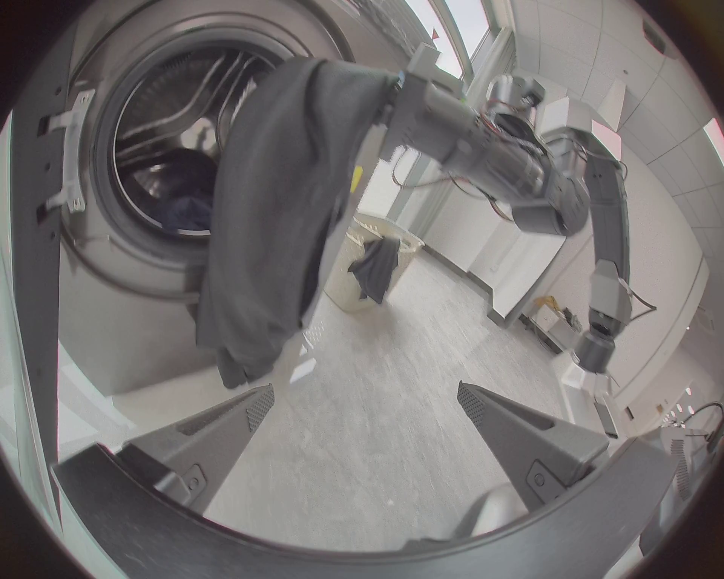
Which of the point at (363, 336) or the point at (421, 203) is the shorter distance from the camera?
The point at (363, 336).
Give the depth of the point at (542, 276) relative to the camera. I need it in m.
1.297 metres.
how far away is the point at (420, 265) from the camera in this shot
I need it in m.
1.843 metres.
